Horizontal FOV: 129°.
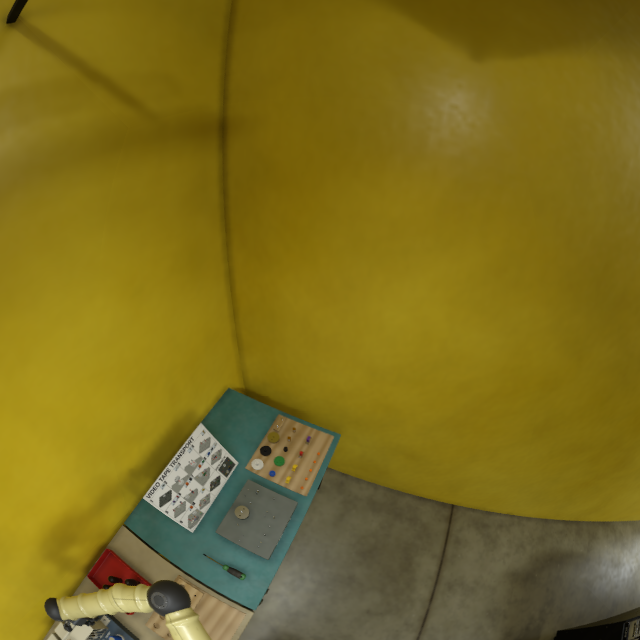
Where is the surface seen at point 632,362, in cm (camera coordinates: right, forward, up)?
(135.8, 67.9, -18.5)

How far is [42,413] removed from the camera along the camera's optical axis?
498 millimetres

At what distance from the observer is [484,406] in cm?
113.3

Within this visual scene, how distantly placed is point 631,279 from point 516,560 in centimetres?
223.3

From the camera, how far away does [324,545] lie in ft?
5.027

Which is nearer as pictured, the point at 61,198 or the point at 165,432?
the point at 61,198

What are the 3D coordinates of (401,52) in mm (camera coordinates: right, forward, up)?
(236, 537, 774)

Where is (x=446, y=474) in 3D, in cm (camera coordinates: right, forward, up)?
(83.2, 154.9, -101.6)

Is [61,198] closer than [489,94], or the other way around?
[61,198]

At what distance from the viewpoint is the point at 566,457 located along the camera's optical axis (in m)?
1.089

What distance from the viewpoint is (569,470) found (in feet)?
3.707

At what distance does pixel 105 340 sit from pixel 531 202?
4.513 ft

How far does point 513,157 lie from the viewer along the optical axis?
1.952ft

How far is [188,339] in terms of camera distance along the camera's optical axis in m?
1.125

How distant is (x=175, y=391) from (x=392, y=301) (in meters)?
0.990

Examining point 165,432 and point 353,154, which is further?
point 165,432

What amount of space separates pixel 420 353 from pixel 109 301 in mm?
1147

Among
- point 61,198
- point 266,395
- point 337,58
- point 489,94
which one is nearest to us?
point 61,198

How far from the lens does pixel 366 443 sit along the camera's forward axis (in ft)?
5.376

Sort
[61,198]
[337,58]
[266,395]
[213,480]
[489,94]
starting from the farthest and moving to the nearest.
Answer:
[266,395] → [213,480] → [337,58] → [489,94] → [61,198]

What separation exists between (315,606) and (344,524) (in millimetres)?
664

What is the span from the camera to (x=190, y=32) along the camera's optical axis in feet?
1.638

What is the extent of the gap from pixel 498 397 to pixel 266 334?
1.158 metres
